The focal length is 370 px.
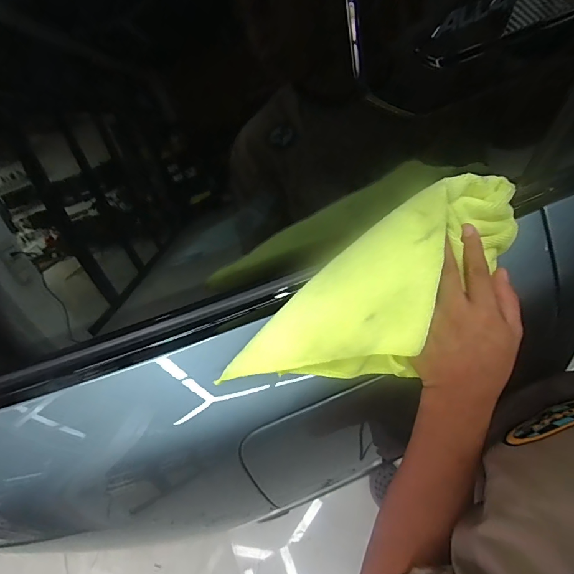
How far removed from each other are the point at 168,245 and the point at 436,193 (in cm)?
162.7

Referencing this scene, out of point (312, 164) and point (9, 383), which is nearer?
point (9, 383)

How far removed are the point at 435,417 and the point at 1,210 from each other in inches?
58.26

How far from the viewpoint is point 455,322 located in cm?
32.1

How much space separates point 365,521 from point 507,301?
1286mm

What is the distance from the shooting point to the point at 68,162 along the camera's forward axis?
4.545 ft

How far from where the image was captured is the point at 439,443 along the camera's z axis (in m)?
0.33

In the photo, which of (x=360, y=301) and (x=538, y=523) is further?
(x=360, y=301)

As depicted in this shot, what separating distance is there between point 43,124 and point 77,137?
11.9 cm

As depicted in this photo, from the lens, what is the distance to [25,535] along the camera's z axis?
1.451 feet

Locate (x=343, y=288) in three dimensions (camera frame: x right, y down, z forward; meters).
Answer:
(0.050, 0.001, 0.327)

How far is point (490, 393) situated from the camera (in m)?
0.33

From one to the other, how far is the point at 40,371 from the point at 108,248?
1.31 metres

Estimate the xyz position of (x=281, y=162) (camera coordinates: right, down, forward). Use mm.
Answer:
(-7, -174, 517)

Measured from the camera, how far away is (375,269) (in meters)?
0.32

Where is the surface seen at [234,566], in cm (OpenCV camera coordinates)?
(-17.9, 95.3, 126.5)

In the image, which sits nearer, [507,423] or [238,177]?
[507,423]

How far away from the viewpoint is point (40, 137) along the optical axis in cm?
127.2

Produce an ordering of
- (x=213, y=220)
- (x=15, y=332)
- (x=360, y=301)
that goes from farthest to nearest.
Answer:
1. (x=213, y=220)
2. (x=15, y=332)
3. (x=360, y=301)

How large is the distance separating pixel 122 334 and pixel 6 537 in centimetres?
30.4

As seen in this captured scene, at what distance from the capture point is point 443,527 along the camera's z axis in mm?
310

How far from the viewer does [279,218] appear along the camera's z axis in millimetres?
584

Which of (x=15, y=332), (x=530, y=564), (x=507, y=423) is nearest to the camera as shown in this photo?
(x=530, y=564)
